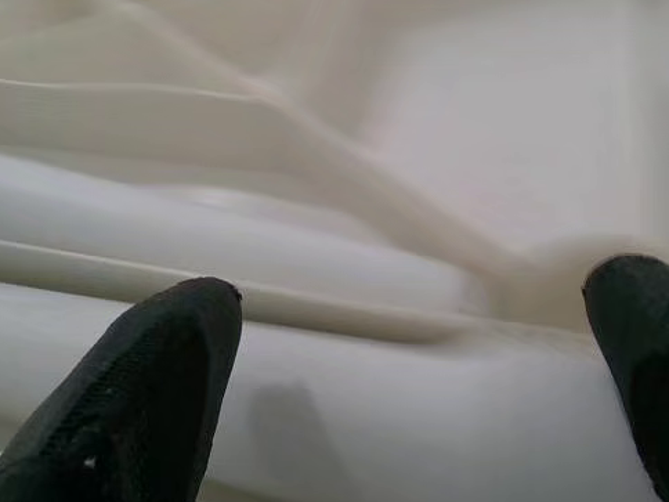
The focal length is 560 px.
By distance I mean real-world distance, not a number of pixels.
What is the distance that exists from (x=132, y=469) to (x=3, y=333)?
0.294 ft

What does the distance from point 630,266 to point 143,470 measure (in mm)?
76

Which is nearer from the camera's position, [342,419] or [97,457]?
[97,457]

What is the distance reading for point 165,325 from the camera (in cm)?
8.0

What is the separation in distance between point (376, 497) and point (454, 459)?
1.9cm

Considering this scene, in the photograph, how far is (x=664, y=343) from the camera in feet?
0.24

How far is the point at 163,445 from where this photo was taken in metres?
0.07

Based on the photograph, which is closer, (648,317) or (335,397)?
(648,317)

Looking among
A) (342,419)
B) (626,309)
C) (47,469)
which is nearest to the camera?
(47,469)

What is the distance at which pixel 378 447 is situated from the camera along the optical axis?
11.2 centimetres

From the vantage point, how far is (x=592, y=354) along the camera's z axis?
0.10 meters

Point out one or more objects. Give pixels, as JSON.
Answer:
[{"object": "leg", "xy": [134, 220]}]

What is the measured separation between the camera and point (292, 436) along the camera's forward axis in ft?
0.39

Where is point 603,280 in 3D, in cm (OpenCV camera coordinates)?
(4.4, 0.5, 9.0)

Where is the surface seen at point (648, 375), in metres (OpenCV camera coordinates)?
(0.044, 0.017, 0.076)

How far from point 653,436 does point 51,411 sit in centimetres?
7.6

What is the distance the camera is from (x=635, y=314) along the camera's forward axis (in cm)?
8.0

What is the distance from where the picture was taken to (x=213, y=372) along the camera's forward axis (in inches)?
3.52
